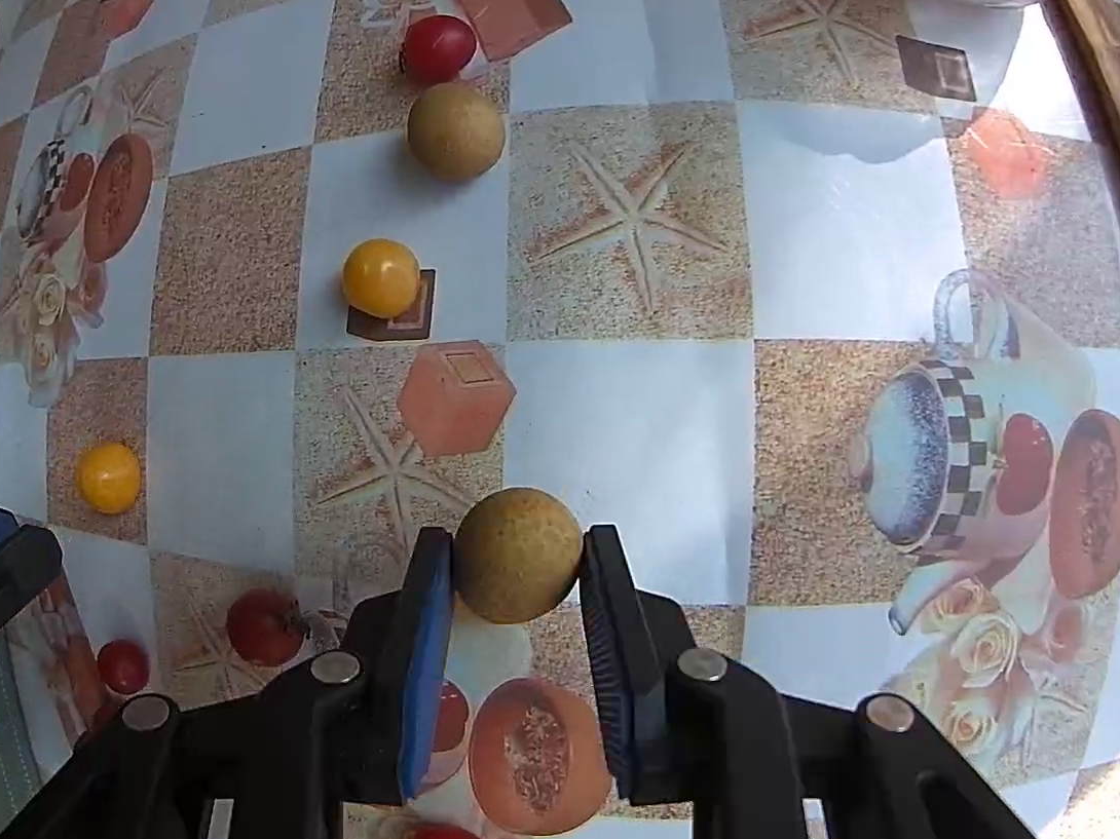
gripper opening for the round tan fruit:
23 mm.
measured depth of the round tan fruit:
107 mm.
